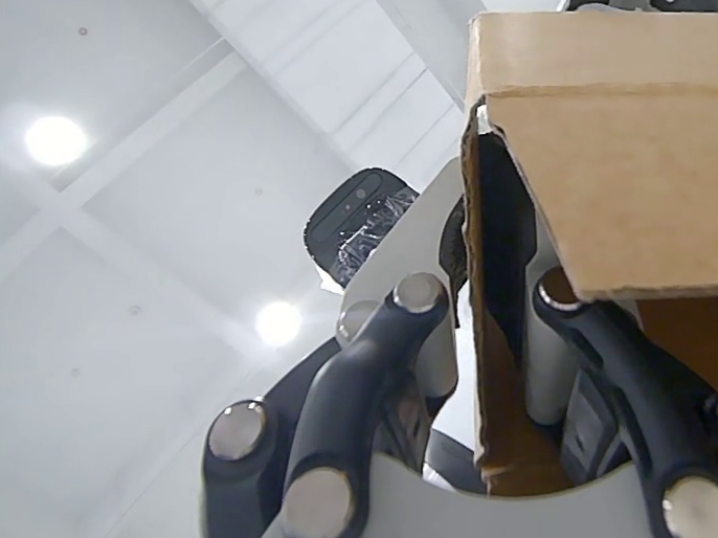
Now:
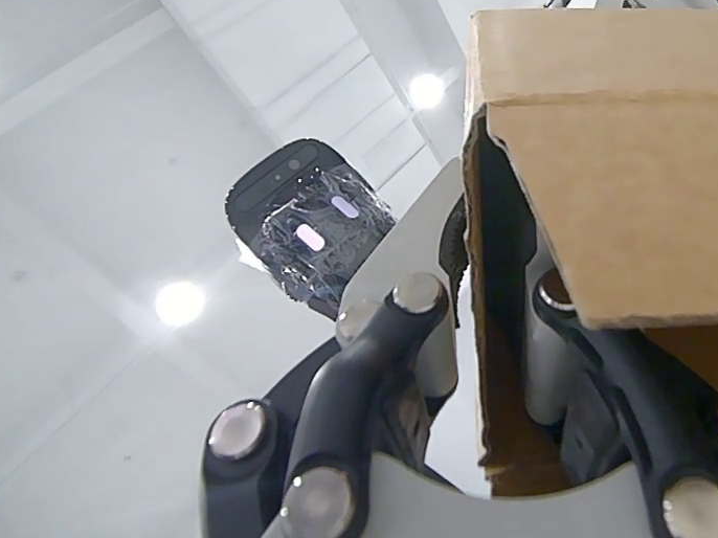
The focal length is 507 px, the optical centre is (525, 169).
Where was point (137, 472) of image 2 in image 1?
hidden
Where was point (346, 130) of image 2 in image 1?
[407, 150]
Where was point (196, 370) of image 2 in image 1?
hidden
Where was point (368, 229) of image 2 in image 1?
hidden
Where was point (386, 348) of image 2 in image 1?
on the gripper
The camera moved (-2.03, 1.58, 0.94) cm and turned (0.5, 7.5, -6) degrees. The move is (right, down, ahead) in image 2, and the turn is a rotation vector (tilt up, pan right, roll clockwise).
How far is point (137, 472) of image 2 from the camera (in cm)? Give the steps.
Same point in image 1: hidden, so can't triangulate
Depth ~ 290.3 cm
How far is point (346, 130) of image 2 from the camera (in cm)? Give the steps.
Same point in image 1: (407, 150)
Lens distortion: small
Corrected for the turn = (407, 150) rotated by (-0.5, -7.5, 6) degrees = (337, 137)
Shift in x = 337 - 346 = -9 px, too small to triangulate
Depth ~ 329.1 cm
